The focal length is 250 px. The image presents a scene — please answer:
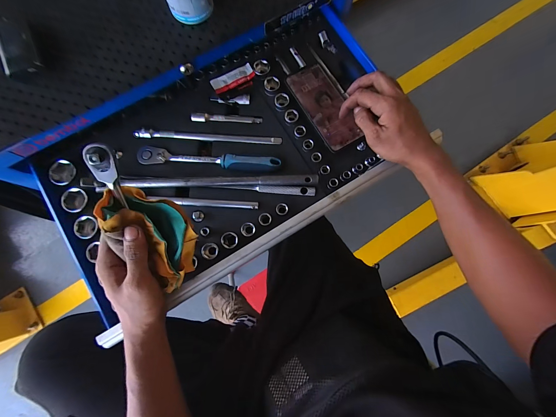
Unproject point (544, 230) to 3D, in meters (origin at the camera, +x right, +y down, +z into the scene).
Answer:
(1.185, 0.097, 1.115)

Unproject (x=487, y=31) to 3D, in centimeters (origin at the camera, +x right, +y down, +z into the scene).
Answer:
(130.8, -110.7, 156.6)

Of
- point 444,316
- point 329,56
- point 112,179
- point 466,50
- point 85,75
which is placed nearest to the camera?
point 112,179

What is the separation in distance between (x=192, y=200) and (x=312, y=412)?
1.132 feet

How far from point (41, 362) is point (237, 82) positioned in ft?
1.77

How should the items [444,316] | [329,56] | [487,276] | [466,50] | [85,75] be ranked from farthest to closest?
[466,50] > [444,316] > [329,56] > [85,75] > [487,276]

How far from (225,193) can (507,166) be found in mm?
1687

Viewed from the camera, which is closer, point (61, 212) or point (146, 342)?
point (146, 342)

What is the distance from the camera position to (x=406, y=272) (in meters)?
1.17

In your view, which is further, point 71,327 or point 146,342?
point 71,327

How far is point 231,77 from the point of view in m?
0.46

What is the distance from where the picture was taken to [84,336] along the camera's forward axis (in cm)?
40.5

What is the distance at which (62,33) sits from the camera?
1.229ft

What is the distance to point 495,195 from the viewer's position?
1313 mm

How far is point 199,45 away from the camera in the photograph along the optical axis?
0.39 meters

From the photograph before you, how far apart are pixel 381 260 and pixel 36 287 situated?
5.629 ft

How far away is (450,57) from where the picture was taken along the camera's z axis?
163.5 centimetres

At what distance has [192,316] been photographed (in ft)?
3.90

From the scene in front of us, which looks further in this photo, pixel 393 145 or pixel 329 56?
pixel 329 56

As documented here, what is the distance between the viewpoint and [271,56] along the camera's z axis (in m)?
0.47

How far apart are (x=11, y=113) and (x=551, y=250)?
6.535ft

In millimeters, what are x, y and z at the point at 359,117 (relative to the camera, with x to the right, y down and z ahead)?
(123, -137, 379)

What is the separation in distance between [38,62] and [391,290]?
1335 millimetres
